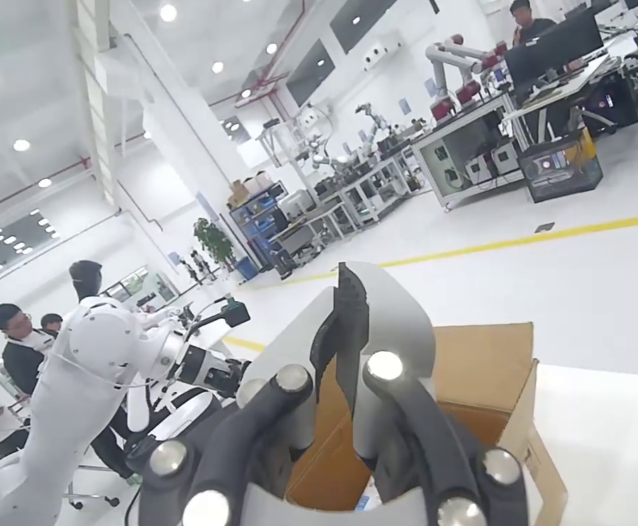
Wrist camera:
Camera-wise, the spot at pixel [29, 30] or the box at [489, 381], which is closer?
the box at [489, 381]
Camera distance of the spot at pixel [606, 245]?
5.9 ft
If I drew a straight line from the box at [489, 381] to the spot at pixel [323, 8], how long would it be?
25.1 ft
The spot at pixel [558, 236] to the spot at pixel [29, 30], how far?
20.7 ft
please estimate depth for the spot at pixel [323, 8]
20.9 ft
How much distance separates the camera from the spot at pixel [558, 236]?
7.2 ft
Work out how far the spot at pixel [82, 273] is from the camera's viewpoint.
7.2 ft
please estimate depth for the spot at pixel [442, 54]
9.9 ft
